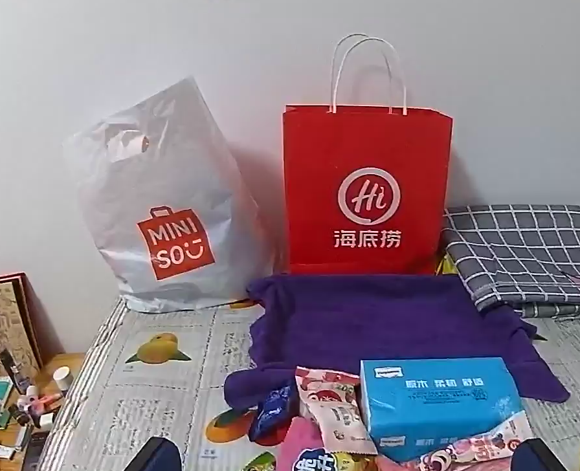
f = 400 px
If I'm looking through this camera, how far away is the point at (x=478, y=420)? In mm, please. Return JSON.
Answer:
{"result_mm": 296}
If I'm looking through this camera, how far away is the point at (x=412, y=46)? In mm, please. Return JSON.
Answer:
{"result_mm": 585}
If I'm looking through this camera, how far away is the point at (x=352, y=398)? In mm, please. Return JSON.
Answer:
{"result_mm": 356}
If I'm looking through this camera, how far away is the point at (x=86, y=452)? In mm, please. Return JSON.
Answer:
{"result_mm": 341}
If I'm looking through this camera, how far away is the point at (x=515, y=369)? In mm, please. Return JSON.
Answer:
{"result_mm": 376}
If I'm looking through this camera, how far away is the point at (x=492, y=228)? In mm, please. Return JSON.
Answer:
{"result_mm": 634}
